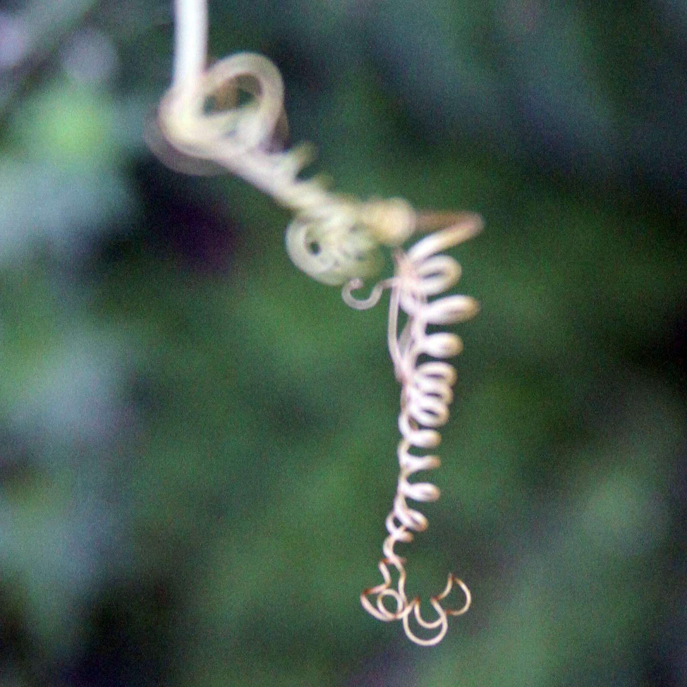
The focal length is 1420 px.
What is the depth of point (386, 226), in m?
0.16
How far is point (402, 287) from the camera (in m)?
0.16
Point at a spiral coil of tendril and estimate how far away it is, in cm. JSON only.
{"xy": [336, 259], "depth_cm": 17.6}
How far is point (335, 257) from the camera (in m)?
0.18
